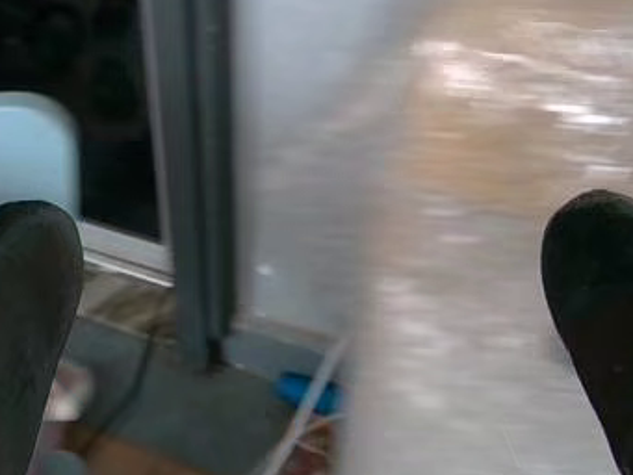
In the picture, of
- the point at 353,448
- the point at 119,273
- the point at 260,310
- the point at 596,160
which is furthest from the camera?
the point at 119,273

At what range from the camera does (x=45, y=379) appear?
0.091 metres

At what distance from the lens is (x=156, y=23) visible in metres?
0.806

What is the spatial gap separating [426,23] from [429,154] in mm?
32

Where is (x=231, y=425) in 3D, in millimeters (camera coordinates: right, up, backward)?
(-122, -264, -1060)

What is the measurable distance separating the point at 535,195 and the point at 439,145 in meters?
0.025

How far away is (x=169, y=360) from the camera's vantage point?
1.137 m

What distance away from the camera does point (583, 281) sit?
9.5 centimetres

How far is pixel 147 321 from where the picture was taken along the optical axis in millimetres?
1176

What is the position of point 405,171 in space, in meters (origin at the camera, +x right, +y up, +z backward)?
(0.021, 0.016, -0.186)

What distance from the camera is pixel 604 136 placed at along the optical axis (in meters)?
0.165

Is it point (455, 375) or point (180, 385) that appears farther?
point (180, 385)

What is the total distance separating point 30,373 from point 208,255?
910 mm

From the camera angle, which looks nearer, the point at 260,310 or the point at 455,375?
the point at 455,375

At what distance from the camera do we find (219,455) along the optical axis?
1027 millimetres

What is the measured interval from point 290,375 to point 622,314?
985 millimetres

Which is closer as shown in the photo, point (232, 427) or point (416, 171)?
point (416, 171)

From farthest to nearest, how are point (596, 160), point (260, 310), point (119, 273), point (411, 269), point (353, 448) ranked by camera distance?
1. point (119, 273)
2. point (260, 310)
3. point (353, 448)
4. point (411, 269)
5. point (596, 160)

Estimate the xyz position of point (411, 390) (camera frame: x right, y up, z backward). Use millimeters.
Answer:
(26, -42, -212)

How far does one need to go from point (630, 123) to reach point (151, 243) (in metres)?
1.069

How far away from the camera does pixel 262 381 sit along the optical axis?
3.632 feet

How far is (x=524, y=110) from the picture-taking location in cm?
17.1

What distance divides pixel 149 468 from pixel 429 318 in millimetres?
898
